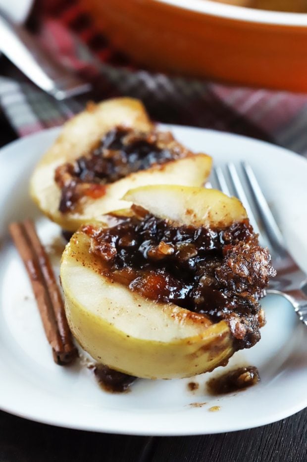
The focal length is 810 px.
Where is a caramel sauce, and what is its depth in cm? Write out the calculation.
Pixel: (233, 380)
Edges: (208, 388), (258, 373)
Apparent span = sqrt((258 - 208)**2 + (388 - 373)**2) = 52 px
Physical span ~ 1.8 cm
Depth = focal length * physical span / apparent span = 810 * 1.8 / 52 = 28.0 cm
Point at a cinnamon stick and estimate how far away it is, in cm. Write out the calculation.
Pixel: (45, 291)
Edges: (21, 222), (69, 362)
Apparent span = sqrt((69 - 21)**2 + (362 - 222)**2) = 148 px
Physical span ~ 5.6 cm
Depth = focal length * physical span / apparent span = 810 * 5.6 / 148 = 30.6 cm
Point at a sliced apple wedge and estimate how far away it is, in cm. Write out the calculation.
Pixel: (137, 312)
Edges: (97, 361), (228, 197)
Apparent span = sqrt((228 - 97)**2 + (361 - 197)**2) = 210 px
Physical span ~ 6.8 cm
Depth = focal length * physical span / apparent span = 810 * 6.8 / 210 = 26.2 cm
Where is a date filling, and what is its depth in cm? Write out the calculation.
Pixel: (190, 268)
Edges: (82, 229), (263, 295)
Apparent span = sqrt((263 - 82)**2 + (295 - 229)**2) = 193 px
Physical span ~ 6.4 cm
Depth = focal length * physical span / apparent span = 810 * 6.4 / 193 = 26.9 cm
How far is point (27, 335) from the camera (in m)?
0.293
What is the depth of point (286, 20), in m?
0.361
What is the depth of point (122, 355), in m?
0.258
